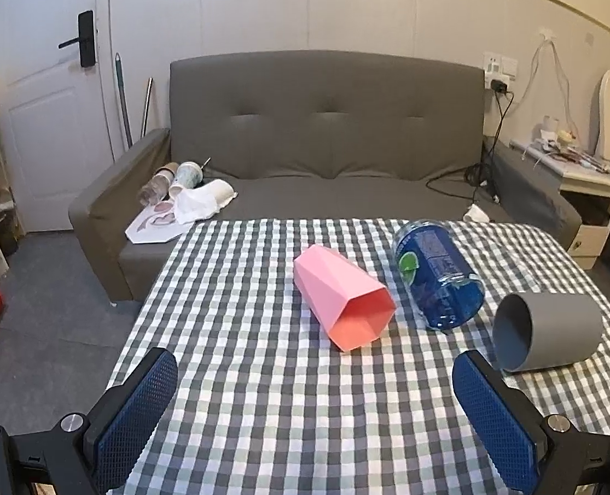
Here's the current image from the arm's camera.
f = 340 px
Could you figure out which of the nightstand at pixel <589, 188> and the checked tablecloth at pixel <283, 417> is farther away?
(a) the nightstand
(b) the checked tablecloth
a

How much larger is the depth of the grey sofa at pixel <327, 145> than that of the pink faceted cup at pixel <343, 299>?
(a) 34.0 in
(b) 303.3 in
(c) 146.3 in
(d) 70.5 in
a

Is point <240, 41> further away from the camera than the grey cup at pixel <549, 329>?
(a) No
(b) Yes
b

What's the z-distance of point <150, 30> from the camera?
(a) 39.3 in
(b) 71.1 in
a

What's the z-distance of point <177, 430> from the camera?
(a) 39.9 in
(b) 8.4 in
(c) 18.3 in
(d) 3.9 in
b

Which is farther away in this picture, point <515, 340> or point <475, 146>?
(a) point <515, 340>
(b) point <475, 146>
b

depth of point <329, 284>
(a) 5.0 in
(b) 11.0 in
(c) 7.4 in
b

Calculate the distance from the checked tablecloth at pixel <283, 417> to the pink faceted cup at pixel <343, 299>.
(a) 4.0 in
(b) 2.2 in
a

